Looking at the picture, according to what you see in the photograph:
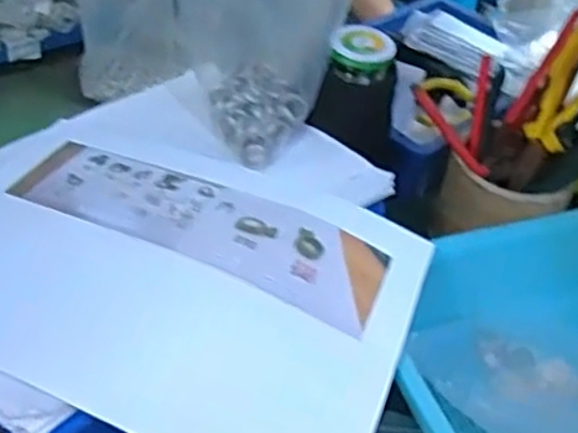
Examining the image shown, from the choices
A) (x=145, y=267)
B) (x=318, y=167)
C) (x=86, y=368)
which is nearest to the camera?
(x=86, y=368)

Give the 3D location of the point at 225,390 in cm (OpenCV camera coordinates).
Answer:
(-3.5, 9.6, 43.7)

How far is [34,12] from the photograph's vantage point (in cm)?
185.6

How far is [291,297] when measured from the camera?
475mm

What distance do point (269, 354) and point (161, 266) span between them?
0.275 ft

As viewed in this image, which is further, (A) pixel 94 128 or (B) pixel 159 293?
(A) pixel 94 128

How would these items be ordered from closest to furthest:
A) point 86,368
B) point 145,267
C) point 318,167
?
point 86,368 → point 145,267 → point 318,167

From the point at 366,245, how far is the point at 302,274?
5.6 centimetres

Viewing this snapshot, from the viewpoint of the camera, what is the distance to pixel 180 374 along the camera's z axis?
0.437 m

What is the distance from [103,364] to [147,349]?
2.6cm

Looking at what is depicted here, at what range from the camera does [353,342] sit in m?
0.465

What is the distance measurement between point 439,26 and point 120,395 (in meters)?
0.496

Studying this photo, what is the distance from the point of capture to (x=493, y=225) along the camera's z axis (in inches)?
23.21

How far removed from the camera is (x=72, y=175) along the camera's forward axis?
527 millimetres

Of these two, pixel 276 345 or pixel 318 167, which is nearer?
pixel 276 345

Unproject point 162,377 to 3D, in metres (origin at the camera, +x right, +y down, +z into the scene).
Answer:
(-0.069, 0.088, 0.433)

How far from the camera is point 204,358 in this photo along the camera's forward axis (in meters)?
0.446

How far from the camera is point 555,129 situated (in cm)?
56.6

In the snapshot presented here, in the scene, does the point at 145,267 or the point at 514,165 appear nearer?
the point at 145,267

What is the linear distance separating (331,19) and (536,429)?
31.4 cm

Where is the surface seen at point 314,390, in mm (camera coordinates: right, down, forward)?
(15, 98, 445)

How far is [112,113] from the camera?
0.585 metres

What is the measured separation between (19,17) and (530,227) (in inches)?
62.60
